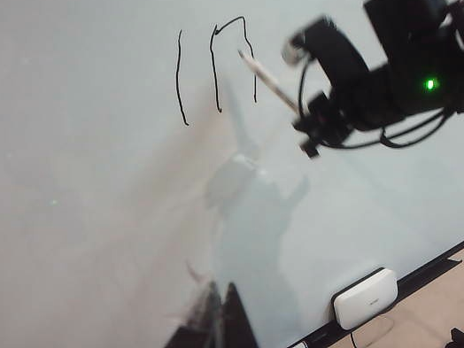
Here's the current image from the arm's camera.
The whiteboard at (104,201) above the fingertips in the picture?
yes

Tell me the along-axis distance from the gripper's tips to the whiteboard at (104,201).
12.9 in

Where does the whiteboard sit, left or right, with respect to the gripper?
left

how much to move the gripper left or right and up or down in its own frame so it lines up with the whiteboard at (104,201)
7.2 in left; 9.0 in down

